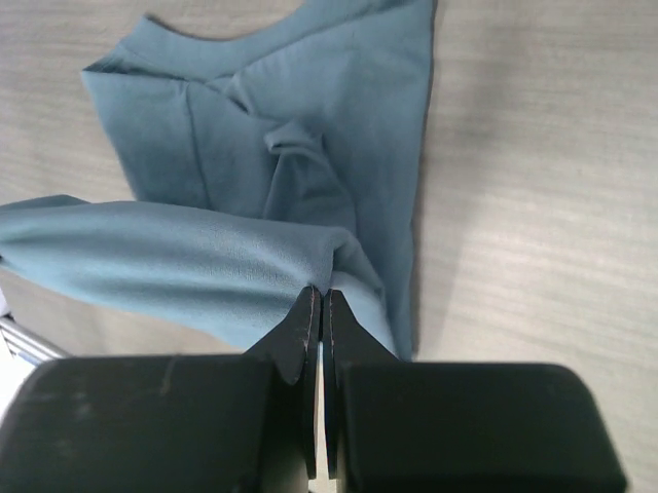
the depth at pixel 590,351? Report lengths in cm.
About 22.2 cm.
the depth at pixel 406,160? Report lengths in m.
I'd say 0.223 m.
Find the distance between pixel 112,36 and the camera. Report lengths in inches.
It's roughly 11.4 in from the lens.
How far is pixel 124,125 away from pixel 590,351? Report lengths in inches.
Looks like 14.0 in.
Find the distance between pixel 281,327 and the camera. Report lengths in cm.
Looks like 10.0 cm.
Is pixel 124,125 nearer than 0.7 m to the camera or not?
yes
